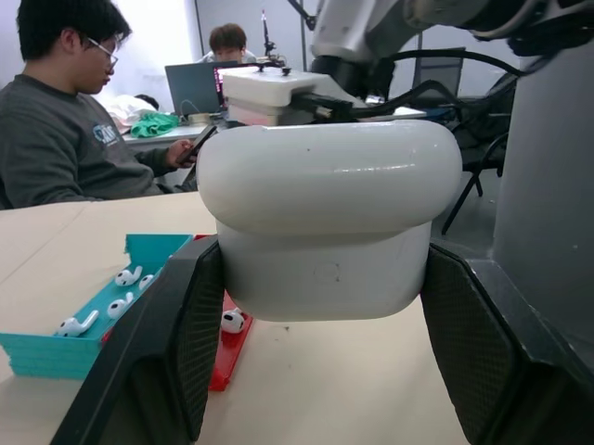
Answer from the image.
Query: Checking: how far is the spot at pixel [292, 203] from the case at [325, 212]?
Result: Roughly 0.7 centimetres
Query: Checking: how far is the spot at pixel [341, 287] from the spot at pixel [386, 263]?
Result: Roughly 1.2 centimetres
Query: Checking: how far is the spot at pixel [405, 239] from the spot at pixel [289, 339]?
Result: Roughly 22.2 centimetres
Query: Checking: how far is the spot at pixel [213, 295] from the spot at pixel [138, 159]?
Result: Roughly 117.9 centimetres
